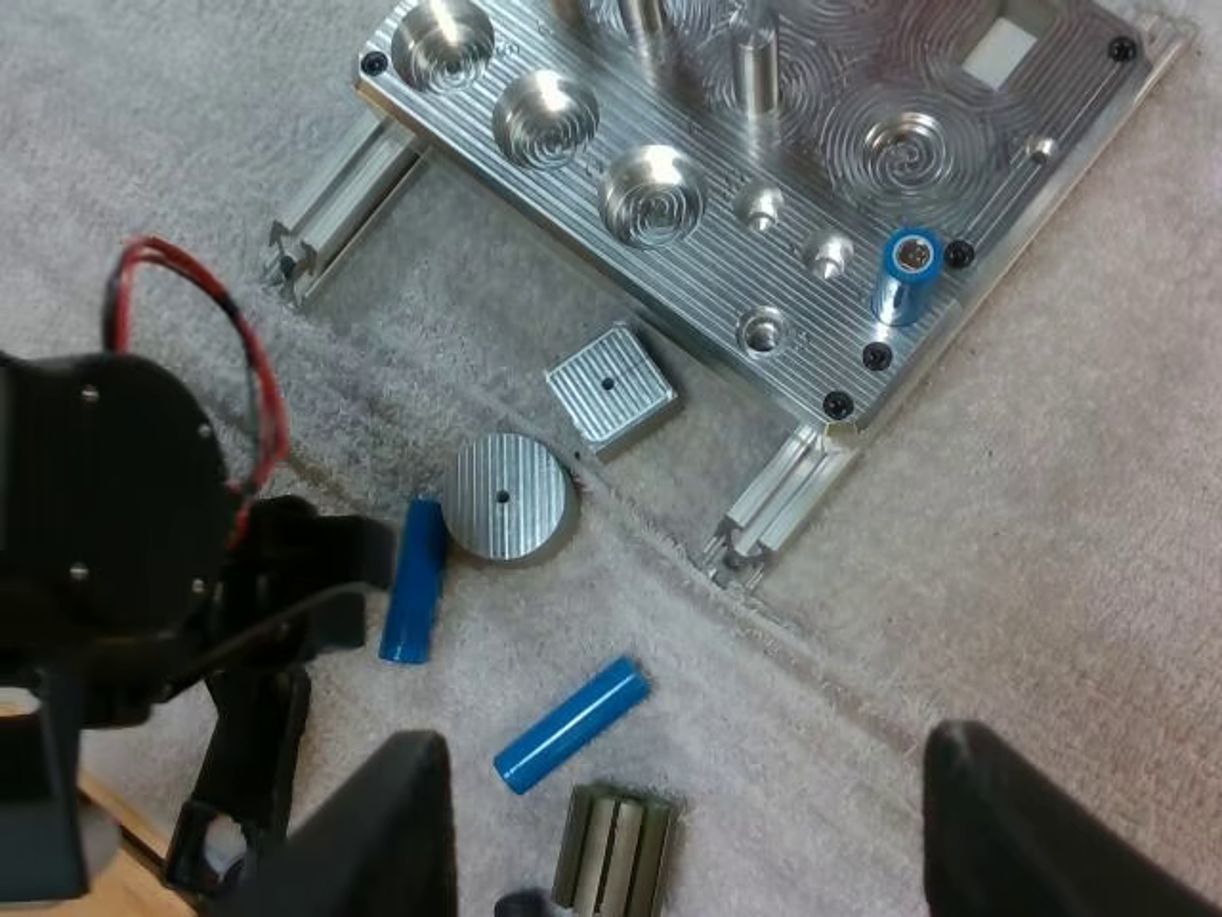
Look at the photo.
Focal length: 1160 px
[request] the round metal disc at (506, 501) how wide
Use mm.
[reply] 51 millimeters wide.
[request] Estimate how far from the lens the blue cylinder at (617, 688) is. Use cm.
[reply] That's 43.9 centimeters.
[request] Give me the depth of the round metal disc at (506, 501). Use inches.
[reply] Depth: 17.5 inches.
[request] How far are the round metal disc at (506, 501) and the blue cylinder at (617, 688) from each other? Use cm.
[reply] roughly 8.3 centimeters
